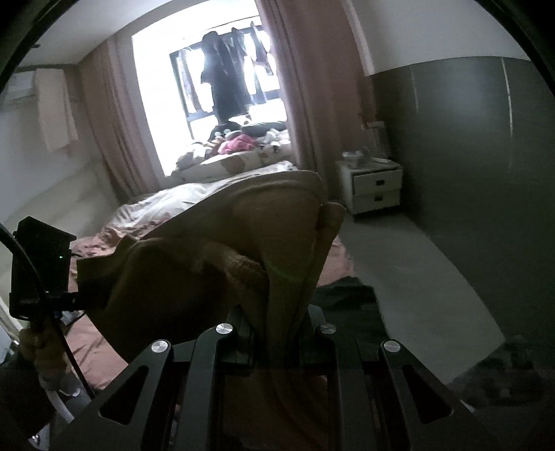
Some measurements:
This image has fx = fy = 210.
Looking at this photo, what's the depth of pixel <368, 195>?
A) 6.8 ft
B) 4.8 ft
B
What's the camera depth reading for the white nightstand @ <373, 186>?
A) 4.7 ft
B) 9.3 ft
A
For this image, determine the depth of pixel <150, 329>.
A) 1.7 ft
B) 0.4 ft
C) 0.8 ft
B
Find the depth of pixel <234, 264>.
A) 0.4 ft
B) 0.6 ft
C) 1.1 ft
A
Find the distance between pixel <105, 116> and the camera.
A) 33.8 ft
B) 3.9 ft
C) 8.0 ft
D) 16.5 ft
B
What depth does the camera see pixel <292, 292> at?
0.3 ft
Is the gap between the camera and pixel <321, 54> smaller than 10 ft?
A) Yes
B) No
A
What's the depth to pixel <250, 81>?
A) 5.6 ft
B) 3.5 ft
A
